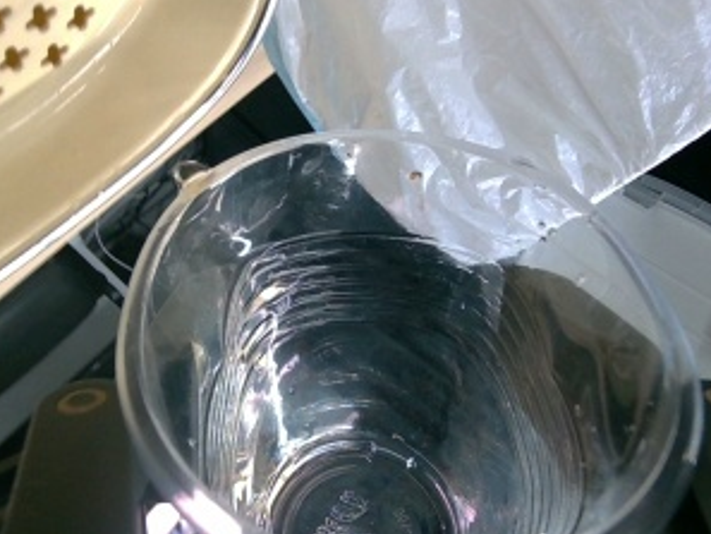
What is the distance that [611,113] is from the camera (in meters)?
0.178

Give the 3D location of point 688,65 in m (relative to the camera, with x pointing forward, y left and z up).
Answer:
(0.163, -0.101, 0.061)

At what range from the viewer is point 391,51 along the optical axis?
0.608 ft

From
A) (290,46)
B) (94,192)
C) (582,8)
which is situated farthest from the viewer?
(290,46)

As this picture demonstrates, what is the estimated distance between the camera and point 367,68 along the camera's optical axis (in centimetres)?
19.3

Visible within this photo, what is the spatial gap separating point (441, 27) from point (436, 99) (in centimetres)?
2.4

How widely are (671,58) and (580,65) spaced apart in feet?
0.083

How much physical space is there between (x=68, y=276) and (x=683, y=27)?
125.7 centimetres

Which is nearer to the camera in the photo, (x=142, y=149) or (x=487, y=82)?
(x=142, y=149)

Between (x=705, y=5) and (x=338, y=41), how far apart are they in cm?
11.5

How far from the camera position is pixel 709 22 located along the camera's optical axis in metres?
0.157

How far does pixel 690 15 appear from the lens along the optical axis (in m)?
0.157

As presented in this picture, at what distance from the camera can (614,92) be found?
174 mm

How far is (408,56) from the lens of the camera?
7.30 inches

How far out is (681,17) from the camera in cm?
15.8

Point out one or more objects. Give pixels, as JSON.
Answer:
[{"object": "clear cup", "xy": [393, 386]}]

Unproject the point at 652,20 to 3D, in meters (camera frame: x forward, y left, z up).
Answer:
(0.161, -0.089, 0.074)

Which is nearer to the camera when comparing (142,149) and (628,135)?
(142,149)
